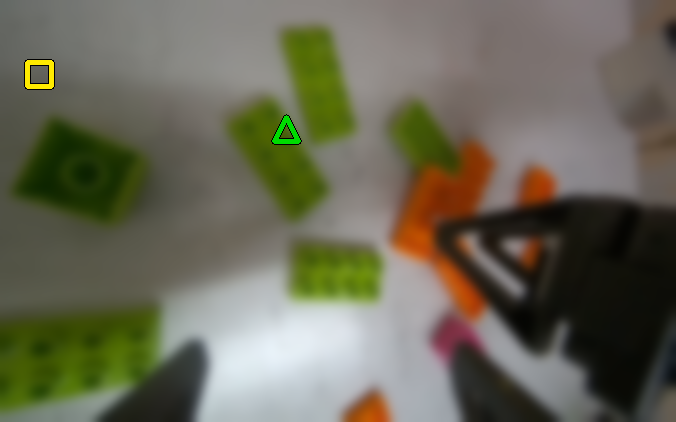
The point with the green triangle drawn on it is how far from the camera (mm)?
144 mm
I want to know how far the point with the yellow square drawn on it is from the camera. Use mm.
105 mm
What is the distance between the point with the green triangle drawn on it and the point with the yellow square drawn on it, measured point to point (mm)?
109 mm
